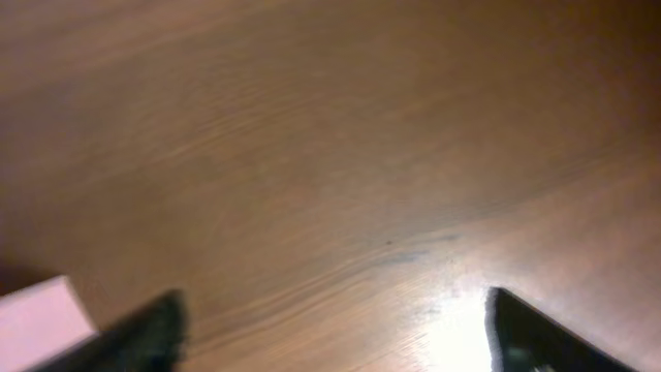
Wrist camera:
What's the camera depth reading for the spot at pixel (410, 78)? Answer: 33.3 centimeters
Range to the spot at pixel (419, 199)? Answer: 32.8 centimeters
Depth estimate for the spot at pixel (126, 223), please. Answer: 28.7 centimeters
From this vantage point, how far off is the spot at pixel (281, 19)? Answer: 31.6 centimeters
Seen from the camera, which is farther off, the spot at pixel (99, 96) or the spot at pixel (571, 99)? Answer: the spot at pixel (571, 99)
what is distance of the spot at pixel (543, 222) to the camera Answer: 34.7 centimeters
